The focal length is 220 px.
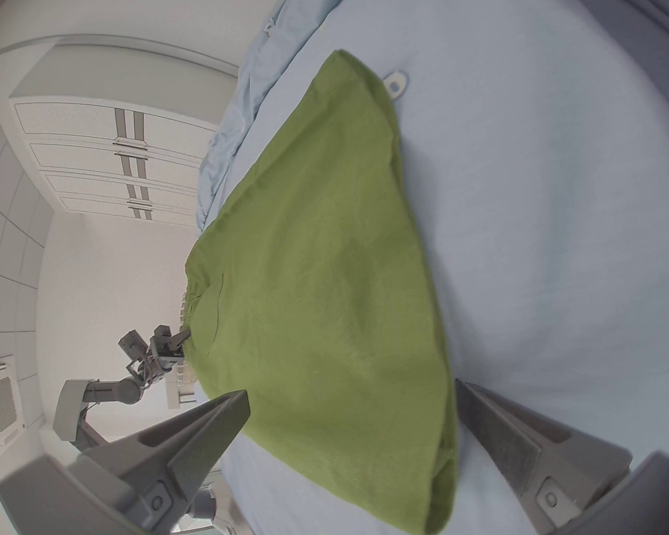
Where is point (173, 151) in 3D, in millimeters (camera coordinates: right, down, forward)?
(-1037, -762, 1161)

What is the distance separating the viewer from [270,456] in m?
0.184

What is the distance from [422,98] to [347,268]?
0.099m

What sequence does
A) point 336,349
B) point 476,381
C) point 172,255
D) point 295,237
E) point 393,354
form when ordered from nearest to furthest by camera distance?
point 476,381, point 393,354, point 336,349, point 295,237, point 172,255

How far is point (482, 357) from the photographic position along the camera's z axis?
0.062 m

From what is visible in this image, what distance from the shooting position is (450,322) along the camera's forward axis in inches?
2.91

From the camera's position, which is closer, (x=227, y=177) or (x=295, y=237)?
(x=295, y=237)

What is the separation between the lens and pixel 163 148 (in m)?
1.111

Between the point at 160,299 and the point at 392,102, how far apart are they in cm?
323.0

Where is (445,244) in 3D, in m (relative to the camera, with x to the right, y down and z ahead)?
(0.043, -0.010, 0.080)

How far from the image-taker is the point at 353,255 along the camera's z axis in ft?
0.360

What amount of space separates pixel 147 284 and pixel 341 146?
123.69 inches

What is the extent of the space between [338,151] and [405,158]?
49 millimetres

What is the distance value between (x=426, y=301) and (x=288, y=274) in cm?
9.6

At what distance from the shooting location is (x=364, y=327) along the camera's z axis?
0.327 feet

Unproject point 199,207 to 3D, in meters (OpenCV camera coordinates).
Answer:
(-0.635, -0.288, 0.946)

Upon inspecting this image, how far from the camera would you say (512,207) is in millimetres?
61

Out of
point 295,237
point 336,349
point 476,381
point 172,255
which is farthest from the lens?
point 172,255

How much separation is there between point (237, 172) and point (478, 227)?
1.707ft

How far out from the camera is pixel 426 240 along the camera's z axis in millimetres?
87

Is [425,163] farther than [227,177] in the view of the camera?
No

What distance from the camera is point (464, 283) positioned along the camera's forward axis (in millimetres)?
72

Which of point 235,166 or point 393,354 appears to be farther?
point 235,166
